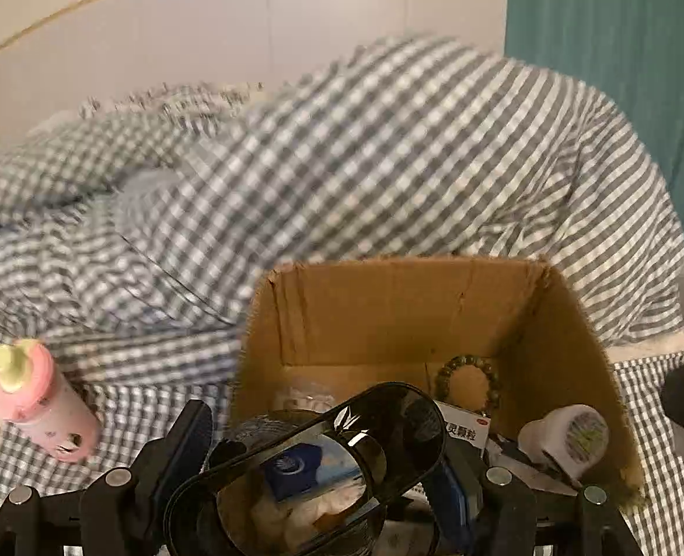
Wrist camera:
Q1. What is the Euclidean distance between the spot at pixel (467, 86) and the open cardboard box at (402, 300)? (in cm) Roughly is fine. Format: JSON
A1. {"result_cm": 21}

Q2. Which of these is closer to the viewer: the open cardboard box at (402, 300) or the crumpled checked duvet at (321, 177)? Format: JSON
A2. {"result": "crumpled checked duvet"}

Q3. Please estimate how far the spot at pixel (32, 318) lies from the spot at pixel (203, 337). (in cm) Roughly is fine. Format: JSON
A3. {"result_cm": 19}

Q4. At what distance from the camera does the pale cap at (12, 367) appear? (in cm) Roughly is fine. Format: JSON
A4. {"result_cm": 22}

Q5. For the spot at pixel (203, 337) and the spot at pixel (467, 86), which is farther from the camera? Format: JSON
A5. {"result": "spot at pixel (203, 337)"}

